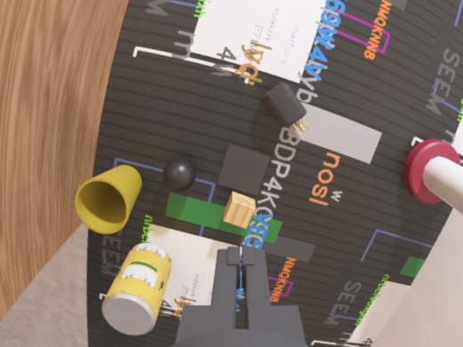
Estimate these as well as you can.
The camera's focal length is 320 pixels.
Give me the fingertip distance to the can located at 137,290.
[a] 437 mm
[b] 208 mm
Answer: [b]
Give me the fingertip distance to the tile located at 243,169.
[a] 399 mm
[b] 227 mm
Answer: [b]
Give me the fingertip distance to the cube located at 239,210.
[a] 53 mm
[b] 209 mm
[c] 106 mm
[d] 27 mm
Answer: [b]
